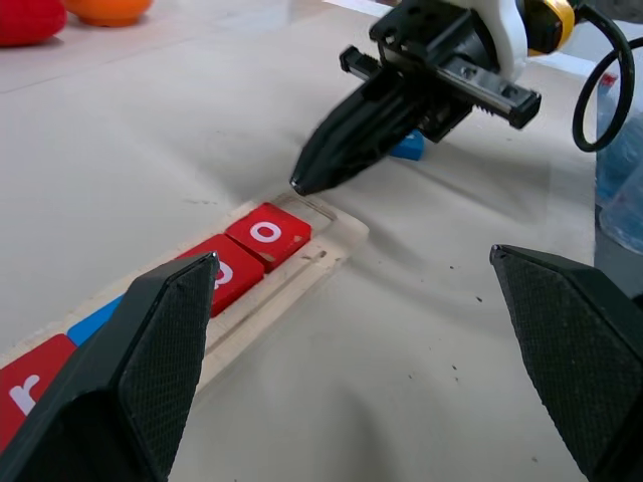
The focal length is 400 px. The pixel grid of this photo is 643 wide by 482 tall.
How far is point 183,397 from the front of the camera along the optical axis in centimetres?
7.8

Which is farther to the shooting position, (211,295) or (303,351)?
(303,351)

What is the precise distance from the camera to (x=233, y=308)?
0.16 m

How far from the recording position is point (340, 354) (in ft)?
0.52

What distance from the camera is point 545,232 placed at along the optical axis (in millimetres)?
238

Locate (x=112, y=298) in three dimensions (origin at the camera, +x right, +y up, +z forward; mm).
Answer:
(-85, -24, 158)

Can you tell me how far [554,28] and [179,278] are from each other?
203 millimetres

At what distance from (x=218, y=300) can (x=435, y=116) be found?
136mm

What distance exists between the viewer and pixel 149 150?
244 mm

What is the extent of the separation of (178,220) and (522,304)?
0.17 metres

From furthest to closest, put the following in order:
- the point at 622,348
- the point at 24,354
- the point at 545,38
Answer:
the point at 545,38 → the point at 24,354 → the point at 622,348

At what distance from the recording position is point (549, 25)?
18.5 centimetres

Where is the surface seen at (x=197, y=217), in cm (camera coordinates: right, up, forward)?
(-6.6, 1.2, 20.6)

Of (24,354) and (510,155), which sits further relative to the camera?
(510,155)

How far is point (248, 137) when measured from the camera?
10.65 inches

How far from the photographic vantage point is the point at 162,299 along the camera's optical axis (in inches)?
2.86

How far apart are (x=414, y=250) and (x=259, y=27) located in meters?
0.37

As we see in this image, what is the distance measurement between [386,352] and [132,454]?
4.51 inches

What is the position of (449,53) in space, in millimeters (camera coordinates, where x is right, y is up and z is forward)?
(54, 81, 172)

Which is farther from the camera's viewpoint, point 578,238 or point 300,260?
point 578,238

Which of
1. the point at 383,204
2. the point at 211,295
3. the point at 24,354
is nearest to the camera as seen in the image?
the point at 211,295

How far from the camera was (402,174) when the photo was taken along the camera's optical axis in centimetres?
26.3

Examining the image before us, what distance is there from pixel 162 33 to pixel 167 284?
41.4 cm
